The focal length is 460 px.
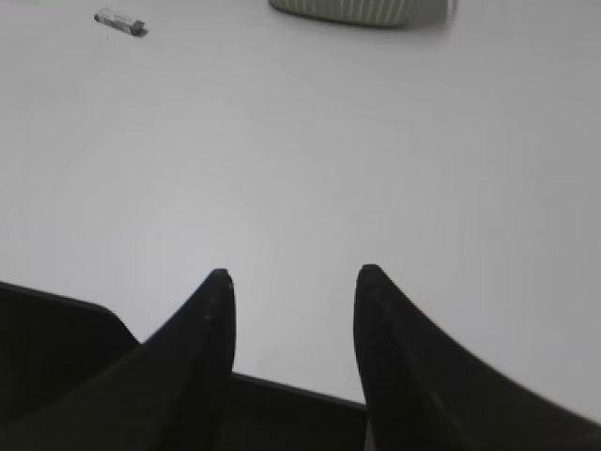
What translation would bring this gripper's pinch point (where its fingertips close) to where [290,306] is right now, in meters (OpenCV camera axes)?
(-0.007, 0.047, 0.218)

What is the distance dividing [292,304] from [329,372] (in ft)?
0.178

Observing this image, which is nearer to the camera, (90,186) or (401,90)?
(90,186)

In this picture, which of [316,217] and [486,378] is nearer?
[486,378]

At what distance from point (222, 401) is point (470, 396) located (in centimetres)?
5.9

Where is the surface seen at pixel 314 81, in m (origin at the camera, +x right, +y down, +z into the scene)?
(0.012, -0.129, 0.470)

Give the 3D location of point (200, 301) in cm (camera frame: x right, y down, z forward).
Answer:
(-2.2, 2.0, 9.9)

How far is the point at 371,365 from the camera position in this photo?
0.339ft

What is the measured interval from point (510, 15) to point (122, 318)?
1.685 feet

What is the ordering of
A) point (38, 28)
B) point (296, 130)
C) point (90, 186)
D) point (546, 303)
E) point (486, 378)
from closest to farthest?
point (486, 378) < point (546, 303) < point (90, 186) < point (296, 130) < point (38, 28)

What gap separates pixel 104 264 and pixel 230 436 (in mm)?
160

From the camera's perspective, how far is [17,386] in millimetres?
306

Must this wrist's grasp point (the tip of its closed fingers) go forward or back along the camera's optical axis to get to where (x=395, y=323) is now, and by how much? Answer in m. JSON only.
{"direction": "back", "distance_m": 0.032}

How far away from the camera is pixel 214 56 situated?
486mm

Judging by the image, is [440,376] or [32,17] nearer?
[440,376]

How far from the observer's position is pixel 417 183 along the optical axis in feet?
1.320

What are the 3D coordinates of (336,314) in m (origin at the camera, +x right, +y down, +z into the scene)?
(0.025, 0.077, 0.336)

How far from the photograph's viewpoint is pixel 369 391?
0.107 meters

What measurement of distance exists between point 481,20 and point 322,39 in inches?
7.27

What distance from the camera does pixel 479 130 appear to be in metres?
0.438

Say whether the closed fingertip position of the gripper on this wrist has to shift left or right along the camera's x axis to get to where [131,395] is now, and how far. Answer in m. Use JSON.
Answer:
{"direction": "left", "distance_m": 0.024}

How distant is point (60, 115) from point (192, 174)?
0.147 metres

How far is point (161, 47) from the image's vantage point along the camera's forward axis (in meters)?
0.492

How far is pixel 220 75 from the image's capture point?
471 mm

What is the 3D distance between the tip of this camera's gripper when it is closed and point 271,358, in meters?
0.213

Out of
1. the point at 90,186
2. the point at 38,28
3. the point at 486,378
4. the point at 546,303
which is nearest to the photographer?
the point at 486,378

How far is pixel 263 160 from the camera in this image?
41.3 cm
